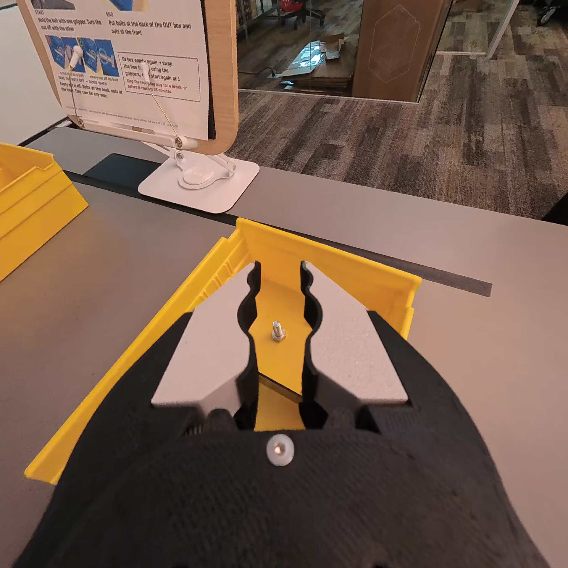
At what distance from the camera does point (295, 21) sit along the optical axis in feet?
11.98

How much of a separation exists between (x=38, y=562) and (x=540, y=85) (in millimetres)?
3541

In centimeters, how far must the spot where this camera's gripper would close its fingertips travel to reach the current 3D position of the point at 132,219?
43.6

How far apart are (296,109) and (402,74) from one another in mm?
903

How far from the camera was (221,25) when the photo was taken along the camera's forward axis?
0.812 ft

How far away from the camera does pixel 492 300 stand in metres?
0.32

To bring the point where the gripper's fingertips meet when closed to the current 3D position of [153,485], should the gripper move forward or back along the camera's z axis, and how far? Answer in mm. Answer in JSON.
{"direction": "back", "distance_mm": 108}

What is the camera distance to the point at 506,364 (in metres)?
0.28

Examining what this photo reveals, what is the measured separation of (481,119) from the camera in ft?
6.14

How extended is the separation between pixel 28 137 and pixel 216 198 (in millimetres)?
3042

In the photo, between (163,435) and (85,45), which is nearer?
(163,435)

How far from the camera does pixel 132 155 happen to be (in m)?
0.58

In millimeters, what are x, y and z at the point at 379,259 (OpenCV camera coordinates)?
(147, -37, 367)

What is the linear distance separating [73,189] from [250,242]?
0.40m

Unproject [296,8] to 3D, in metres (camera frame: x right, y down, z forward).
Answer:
(0.198, -4.326, 3.745)

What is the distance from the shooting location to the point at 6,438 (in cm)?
27.2

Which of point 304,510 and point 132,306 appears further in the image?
point 132,306

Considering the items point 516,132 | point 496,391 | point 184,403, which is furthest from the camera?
point 516,132

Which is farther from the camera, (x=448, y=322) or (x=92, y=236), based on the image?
(x=92, y=236)

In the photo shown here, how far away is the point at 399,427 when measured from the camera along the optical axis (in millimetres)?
58

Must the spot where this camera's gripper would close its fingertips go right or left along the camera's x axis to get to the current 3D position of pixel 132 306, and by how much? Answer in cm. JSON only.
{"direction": "left", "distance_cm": 22.3}

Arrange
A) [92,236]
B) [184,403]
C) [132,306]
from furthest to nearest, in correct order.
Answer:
1. [92,236]
2. [132,306]
3. [184,403]

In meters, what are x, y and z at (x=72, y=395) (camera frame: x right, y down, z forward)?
(-0.259, 0.136, 0.293)

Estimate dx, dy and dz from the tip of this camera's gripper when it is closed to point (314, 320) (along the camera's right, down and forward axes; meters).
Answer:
(0.015, 0.029, -0.048)

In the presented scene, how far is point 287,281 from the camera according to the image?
34.0cm

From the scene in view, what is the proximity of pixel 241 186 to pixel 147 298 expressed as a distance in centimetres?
27.8

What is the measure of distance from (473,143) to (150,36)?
2203mm
